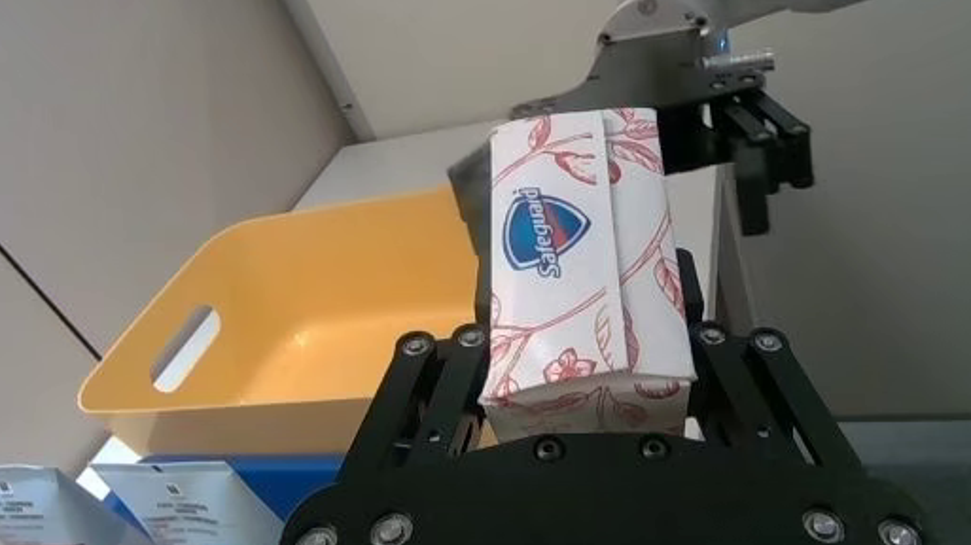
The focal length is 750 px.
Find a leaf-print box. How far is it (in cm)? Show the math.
Position in the image: (589, 341)
Edge pixels: (493, 278), (676, 270)
Size in the image = √((676 − 493)² + (278 − 270)²) = 183 px
Real size ≈ 3.7 cm
Depth = focal length × real size / size in the image = 750 × 3.7 / 183 = 15.2 cm
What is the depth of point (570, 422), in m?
0.145
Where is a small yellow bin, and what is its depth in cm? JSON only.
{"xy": [313, 290], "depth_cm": 56.1}
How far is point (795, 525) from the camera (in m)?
0.104
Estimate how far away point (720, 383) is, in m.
0.142
